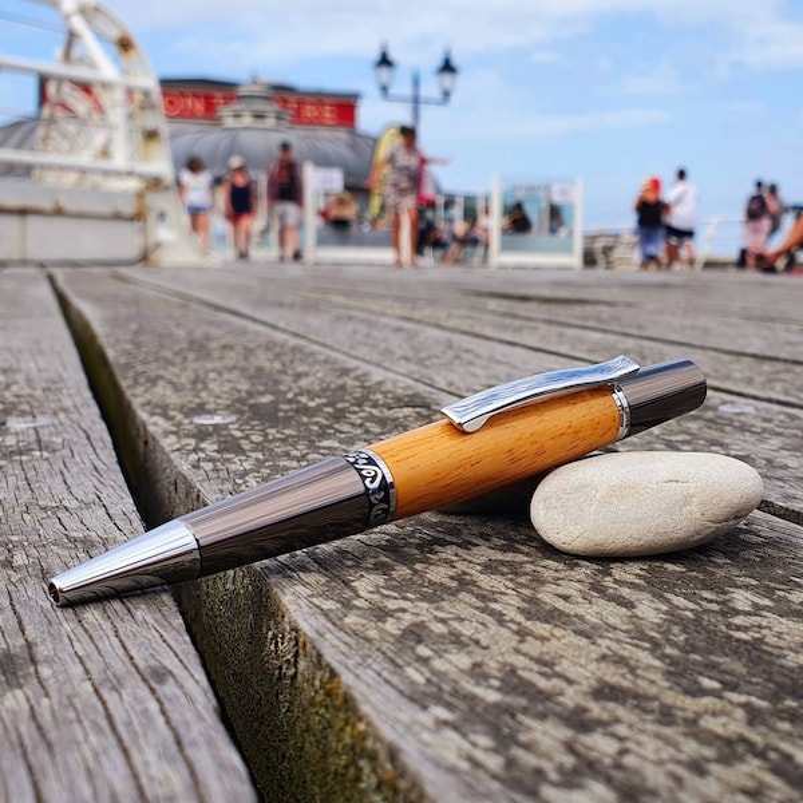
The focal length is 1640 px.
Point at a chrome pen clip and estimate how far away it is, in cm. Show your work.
Pixel: (533, 391)
Edges: (446, 416), (637, 363)
Size in the image = sqrt((637 - 446)^2 + (416 - 363)^2) = 198 px
Real size: about 3.9 cm
Depth = focal length * real size / size in the image = 1640 * 3.9 / 198 = 32.3 cm
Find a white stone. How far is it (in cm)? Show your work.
Pixel: (643, 502)
Edges: (530, 515), (763, 489)
Size in the image = sqrt((763 - 530)^2 + (515 - 489)^2) = 234 px
Real size: about 4.5 cm
Depth = focal length * real size / size in the image = 1640 * 4.5 / 234 = 31.5 cm
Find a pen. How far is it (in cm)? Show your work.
Pixel: (402, 473)
Edges: (48, 590), (696, 371)
Size in the image = sqrt((696 - 48)^2 + (590 - 371)^2) = 684 px
Real size: about 12.9 cm
Depth = focal length * real size / size in the image = 1640 * 12.9 / 684 = 30.9 cm
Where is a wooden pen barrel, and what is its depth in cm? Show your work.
Pixel: (494, 449)
Edges: (395, 481), (617, 414)
Size in the image = sqrt((617 - 395)^2 + (481 - 414)^2) = 232 px
Real size: about 4.5 cm
Depth = focal length * real size / size in the image = 1640 * 4.5 / 232 = 31.8 cm
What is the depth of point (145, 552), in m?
0.29
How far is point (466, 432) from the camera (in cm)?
31.3
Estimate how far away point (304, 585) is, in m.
0.30
